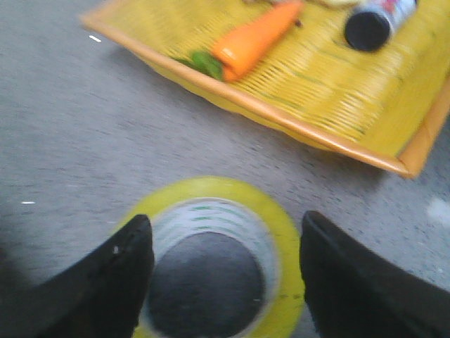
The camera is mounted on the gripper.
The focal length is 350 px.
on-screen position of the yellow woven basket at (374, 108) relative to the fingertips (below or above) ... above
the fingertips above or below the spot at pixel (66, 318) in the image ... above
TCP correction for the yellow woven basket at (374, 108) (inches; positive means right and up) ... [5.2, 0.1]
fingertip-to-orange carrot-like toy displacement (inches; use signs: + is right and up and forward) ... [0.8, 2.1, 8.9]
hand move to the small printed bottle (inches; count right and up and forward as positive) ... [5.4, 3.0, 9.2]
